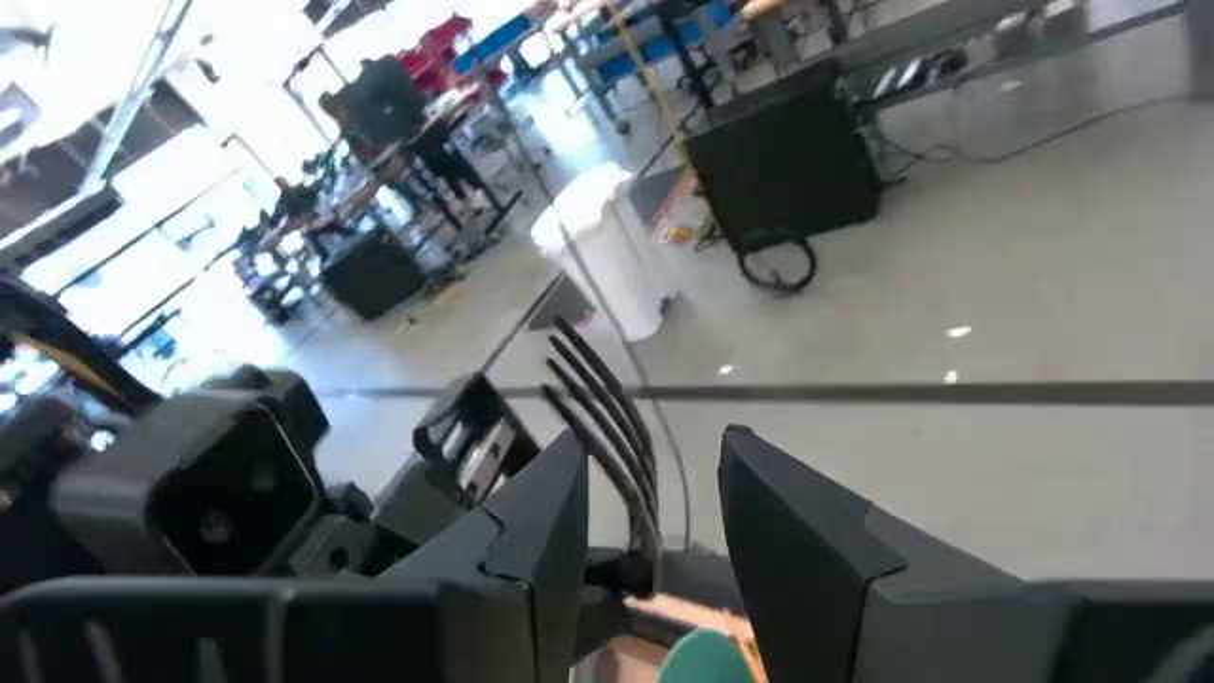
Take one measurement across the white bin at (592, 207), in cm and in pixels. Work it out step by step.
Real size: about 61.3 cm
Opposite edges: (562, 190), (665, 296)
Size in pixels = sqrt((665 - 562)^2 + (296 - 190)^2) = 148 px
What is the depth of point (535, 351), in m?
3.00
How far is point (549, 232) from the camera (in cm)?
230.7
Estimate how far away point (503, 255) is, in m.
4.37
